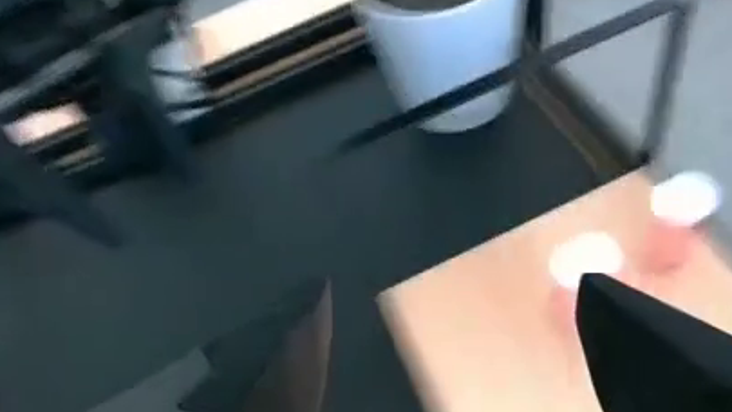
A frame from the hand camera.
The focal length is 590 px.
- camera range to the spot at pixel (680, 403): 71 mm.
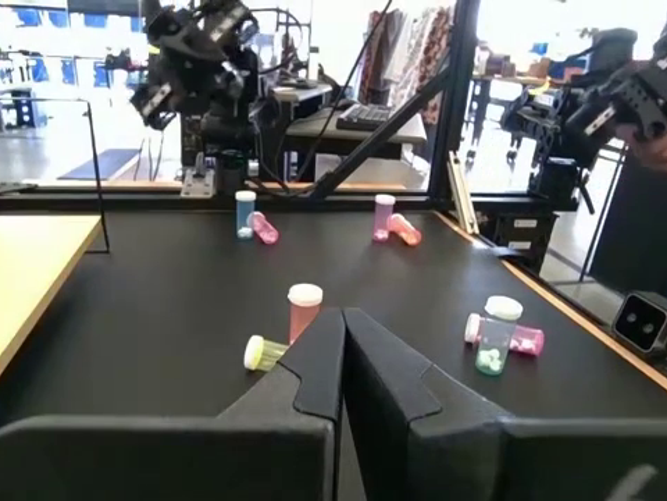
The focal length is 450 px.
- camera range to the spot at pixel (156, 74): 523 mm.
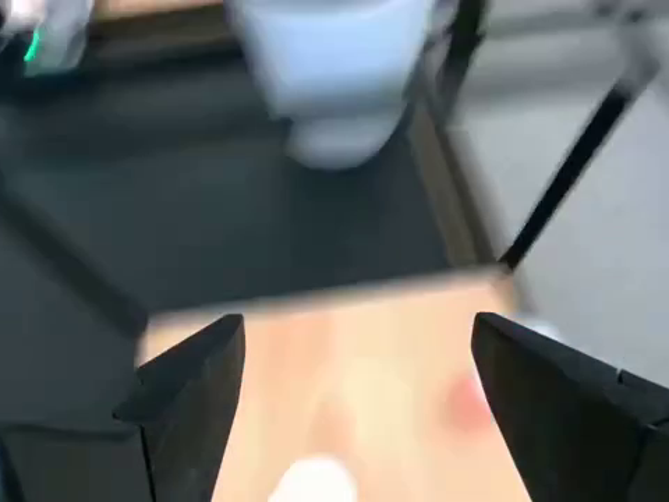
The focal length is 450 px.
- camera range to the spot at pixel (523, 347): 85 mm.
